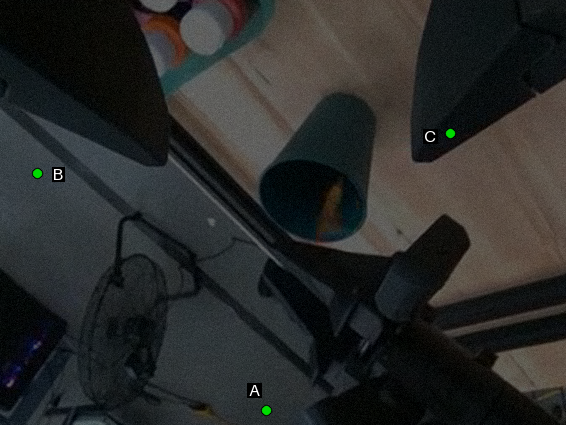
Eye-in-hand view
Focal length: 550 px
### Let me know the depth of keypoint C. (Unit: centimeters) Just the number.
9

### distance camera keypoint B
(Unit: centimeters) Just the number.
209

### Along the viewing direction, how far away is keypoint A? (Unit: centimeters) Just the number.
291

